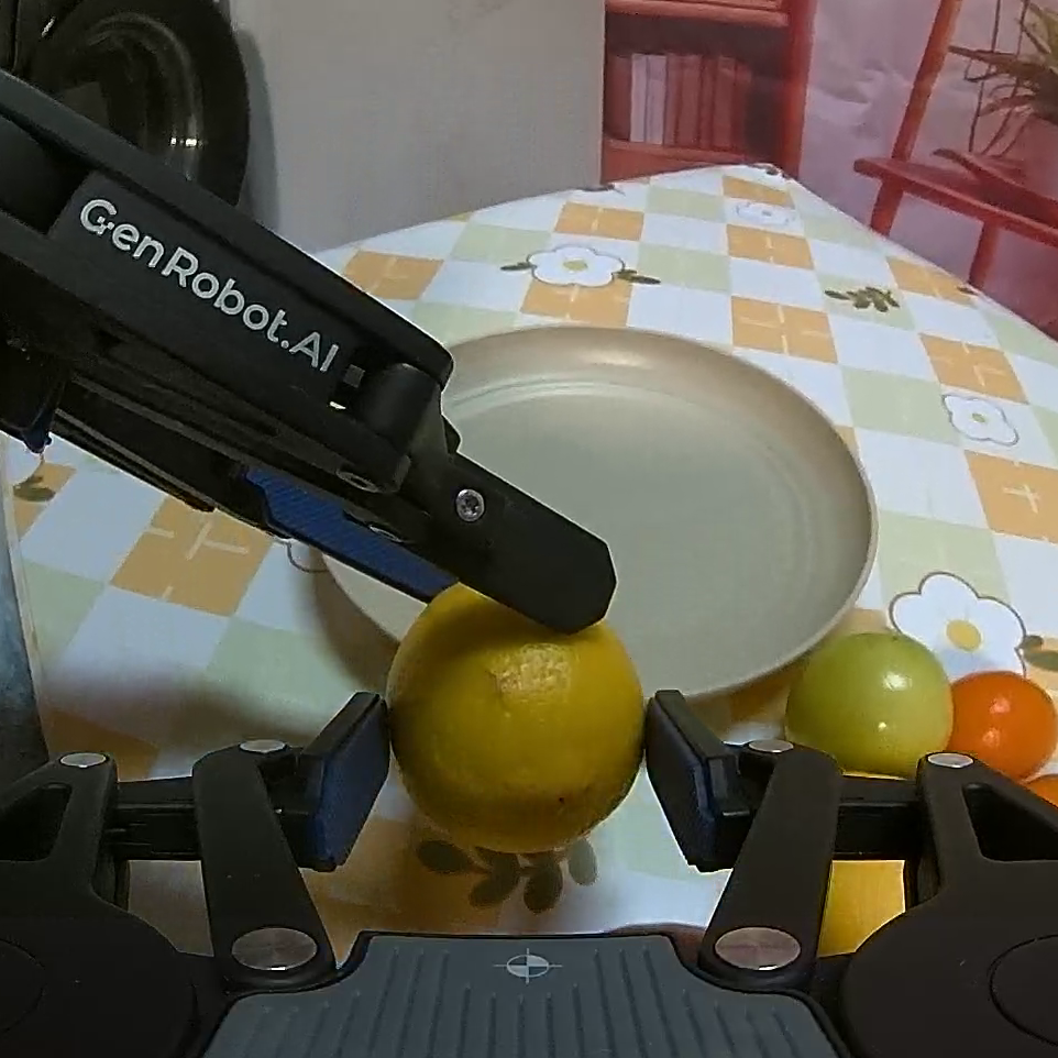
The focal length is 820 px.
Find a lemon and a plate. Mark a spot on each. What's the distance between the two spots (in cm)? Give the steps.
Lemon: pixel (518, 738), depth ≈ 12.7 cm
Plate: pixel (777, 474), depth ≈ 30.7 cm
Offset across the image ≈ 11.3 cm
Depth offset = 30.7 - 12.7 = 18.0 cm
Straight-line distance = √(offset across the image² + depth offset²) = √(11.3² + 18.0²) = 21.3 cm
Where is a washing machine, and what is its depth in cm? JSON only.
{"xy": [161, 56], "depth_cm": 96.7}
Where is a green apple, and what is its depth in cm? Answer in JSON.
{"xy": [870, 702], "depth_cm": 19.4}
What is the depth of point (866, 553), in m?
0.25
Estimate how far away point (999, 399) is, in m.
0.37
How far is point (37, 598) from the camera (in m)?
0.27
